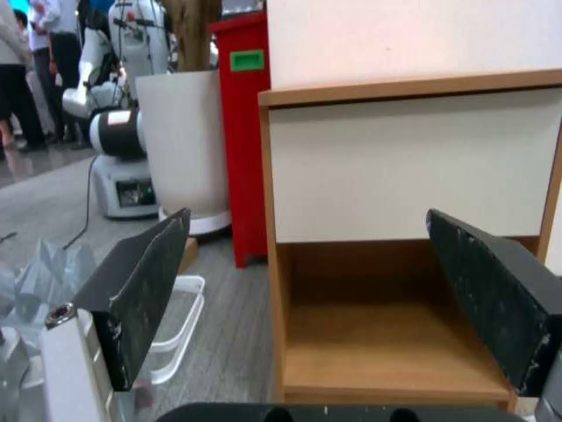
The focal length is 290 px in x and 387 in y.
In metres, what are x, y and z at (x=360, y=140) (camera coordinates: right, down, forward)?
(0.106, -0.071, 0.381)

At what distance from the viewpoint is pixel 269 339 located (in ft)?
2.33

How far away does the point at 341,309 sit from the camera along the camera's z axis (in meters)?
0.65

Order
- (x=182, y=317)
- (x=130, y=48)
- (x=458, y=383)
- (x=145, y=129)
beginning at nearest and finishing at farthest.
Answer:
(x=458, y=383)
(x=182, y=317)
(x=145, y=129)
(x=130, y=48)

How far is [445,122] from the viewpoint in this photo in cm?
36.3

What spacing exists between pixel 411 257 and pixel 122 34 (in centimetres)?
152.4

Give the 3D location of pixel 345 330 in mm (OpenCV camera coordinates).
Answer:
(134, 187, 601)

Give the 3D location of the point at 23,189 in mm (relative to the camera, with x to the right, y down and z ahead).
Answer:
(-1911, -123, 2098)

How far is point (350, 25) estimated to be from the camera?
623mm

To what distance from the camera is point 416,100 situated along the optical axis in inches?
14.14

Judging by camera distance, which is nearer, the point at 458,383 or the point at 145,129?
the point at 458,383

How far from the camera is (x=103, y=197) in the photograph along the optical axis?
1.41 metres

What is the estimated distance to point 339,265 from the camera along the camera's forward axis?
762mm

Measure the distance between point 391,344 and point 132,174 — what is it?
4.126 ft

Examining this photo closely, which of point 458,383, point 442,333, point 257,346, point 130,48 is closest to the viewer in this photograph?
point 458,383

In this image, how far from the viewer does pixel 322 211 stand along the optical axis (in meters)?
0.41

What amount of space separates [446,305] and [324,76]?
47.4 centimetres

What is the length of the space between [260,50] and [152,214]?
2.957 feet

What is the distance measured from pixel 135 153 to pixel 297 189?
1.13 meters

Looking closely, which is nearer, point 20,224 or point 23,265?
point 23,265

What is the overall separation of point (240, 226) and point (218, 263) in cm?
14.6

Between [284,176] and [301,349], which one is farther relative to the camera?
[301,349]

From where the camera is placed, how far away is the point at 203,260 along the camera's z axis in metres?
1.04
